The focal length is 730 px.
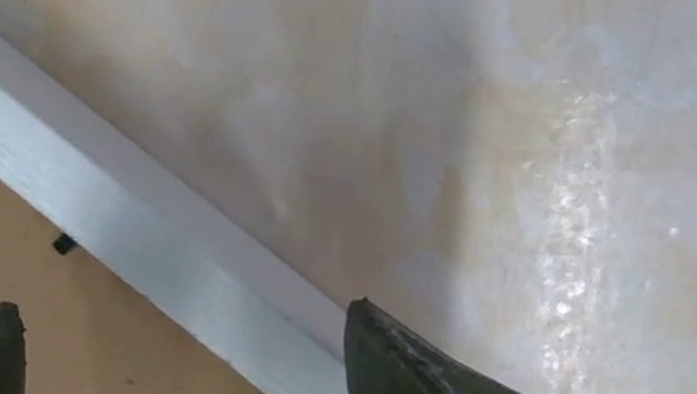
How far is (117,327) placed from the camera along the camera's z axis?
181 mm

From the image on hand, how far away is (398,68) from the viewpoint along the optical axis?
163mm

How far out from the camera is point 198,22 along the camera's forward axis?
16.4cm

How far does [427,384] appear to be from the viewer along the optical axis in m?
0.102

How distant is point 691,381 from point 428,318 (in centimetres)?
5.7

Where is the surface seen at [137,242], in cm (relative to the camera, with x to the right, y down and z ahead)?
(-4.8, 1.0, 16.1)

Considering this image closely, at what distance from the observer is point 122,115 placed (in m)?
0.168

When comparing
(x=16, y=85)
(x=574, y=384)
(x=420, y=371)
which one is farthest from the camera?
(x=574, y=384)

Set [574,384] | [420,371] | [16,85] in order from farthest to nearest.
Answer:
[574,384], [16,85], [420,371]

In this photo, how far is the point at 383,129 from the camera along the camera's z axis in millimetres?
166

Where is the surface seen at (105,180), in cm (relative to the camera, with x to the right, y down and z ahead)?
(-5.4, -0.4, 15.8)

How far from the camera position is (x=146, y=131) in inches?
6.63

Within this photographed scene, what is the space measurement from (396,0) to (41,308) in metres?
0.116

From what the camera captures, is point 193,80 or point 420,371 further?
point 193,80

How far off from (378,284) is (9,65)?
0.102 meters

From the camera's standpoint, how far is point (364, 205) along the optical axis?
0.172 metres

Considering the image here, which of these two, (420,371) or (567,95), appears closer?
(420,371)

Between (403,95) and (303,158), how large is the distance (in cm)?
2.6

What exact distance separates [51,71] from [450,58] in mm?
93

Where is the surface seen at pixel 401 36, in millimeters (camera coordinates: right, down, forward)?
(11, -34, 162)

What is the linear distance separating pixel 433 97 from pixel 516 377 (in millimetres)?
68

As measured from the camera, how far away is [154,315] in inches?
7.07

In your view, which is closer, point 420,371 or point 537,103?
point 420,371
